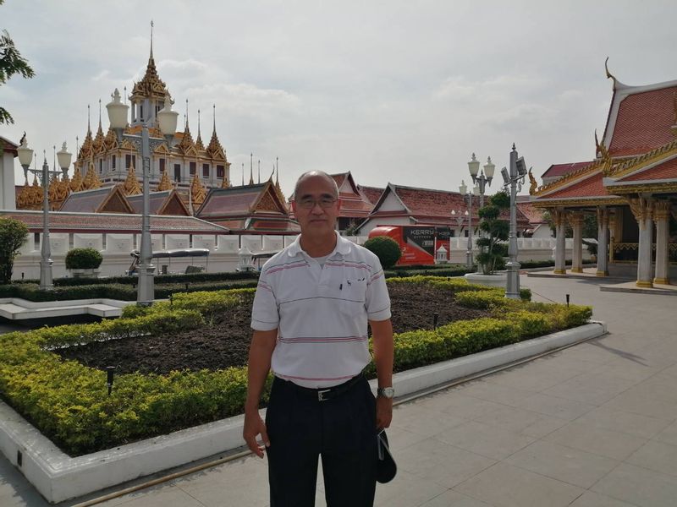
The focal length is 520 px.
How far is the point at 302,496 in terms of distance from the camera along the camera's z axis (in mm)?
2389

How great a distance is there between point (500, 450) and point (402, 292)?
7.96 metres

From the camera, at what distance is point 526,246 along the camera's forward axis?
3538 cm

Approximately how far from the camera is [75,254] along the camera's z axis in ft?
51.6

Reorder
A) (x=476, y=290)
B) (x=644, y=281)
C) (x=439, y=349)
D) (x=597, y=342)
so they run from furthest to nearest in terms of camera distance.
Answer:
(x=644, y=281), (x=476, y=290), (x=597, y=342), (x=439, y=349)

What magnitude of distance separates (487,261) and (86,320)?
43.2 feet

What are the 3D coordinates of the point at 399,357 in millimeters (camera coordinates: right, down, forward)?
(757, 1297, 6445)

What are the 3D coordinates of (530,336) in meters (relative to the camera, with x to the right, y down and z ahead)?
(3.25, 1.41, 8.73)

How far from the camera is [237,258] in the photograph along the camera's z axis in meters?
21.5

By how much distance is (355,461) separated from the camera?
237cm

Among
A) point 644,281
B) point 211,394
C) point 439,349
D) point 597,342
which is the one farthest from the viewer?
point 644,281

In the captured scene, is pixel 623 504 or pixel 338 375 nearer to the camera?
pixel 338 375

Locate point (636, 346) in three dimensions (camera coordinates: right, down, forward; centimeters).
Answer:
(509, 158, 879)

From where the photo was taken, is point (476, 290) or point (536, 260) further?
point (536, 260)

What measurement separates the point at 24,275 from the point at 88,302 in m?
5.54

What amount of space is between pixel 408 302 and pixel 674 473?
7.04 meters

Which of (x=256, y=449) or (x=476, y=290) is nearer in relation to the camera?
(x=256, y=449)

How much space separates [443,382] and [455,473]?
2.55m

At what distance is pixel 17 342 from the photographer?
6.58 metres

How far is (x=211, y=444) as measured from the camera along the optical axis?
432cm

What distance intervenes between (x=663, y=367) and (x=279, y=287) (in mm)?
7055

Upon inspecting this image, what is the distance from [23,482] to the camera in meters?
3.85

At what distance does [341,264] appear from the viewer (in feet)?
8.10
